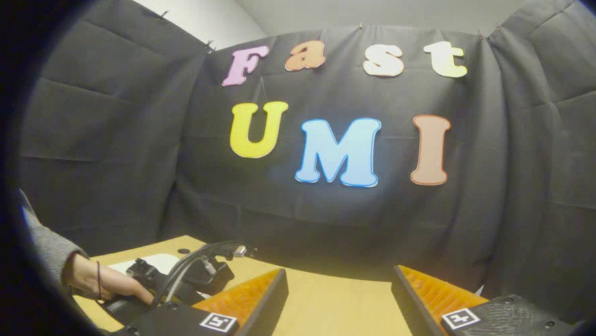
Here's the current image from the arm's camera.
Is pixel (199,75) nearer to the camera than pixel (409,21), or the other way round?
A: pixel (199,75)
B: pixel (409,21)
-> A
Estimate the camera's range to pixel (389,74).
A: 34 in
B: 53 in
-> A
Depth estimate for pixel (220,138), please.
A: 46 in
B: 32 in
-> A
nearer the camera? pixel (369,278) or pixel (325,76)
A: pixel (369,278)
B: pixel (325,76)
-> A
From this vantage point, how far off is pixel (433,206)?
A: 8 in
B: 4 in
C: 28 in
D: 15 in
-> C
